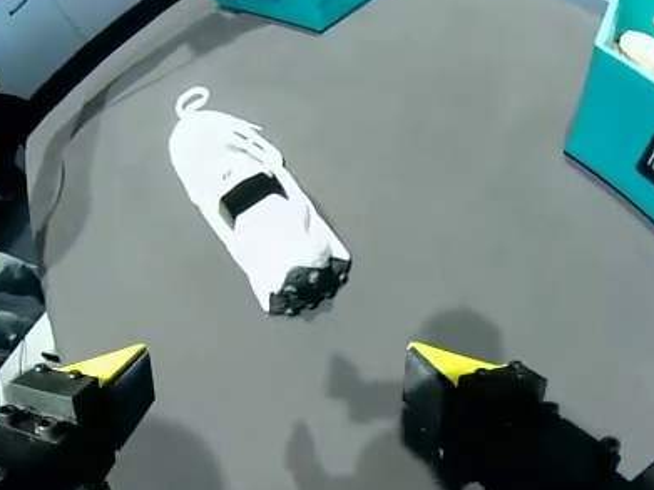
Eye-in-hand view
Distance of the spot at pixel 487,301 from the lens?
(1) 0.281 m
(2) 0.139 m
(1) 0.281 m
The spot at pixel 183,387 is less than 0.2 m from camera, true?
(1) Yes
(2) No
(2) No
The spot at pixel 10,71 and the spot at pixel 263,311: which is further from the camera?
(1) the spot at pixel 263,311
(2) the spot at pixel 10,71
(2) the spot at pixel 10,71
